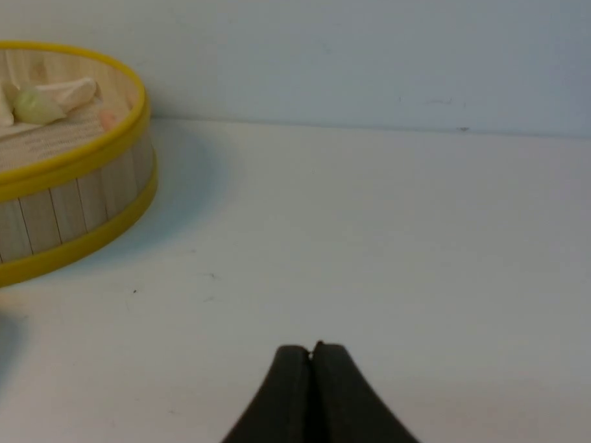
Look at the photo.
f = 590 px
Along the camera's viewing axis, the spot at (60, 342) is 0.323 m out.
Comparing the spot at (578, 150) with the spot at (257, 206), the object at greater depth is the spot at (578, 150).
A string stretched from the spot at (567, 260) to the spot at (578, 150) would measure 0.184 m.
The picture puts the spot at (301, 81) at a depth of 0.551 m.
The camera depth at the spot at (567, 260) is 0.403 m.
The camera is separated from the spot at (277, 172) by 0.489 m.
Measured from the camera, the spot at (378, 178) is 0.489 m away.
